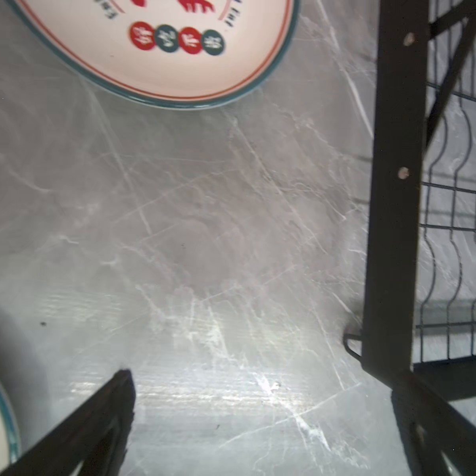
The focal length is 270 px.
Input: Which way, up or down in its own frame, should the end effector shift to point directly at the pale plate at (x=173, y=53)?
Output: up
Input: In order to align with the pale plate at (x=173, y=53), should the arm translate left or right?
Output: left
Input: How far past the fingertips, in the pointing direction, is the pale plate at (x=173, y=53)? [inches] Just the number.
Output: 6.6
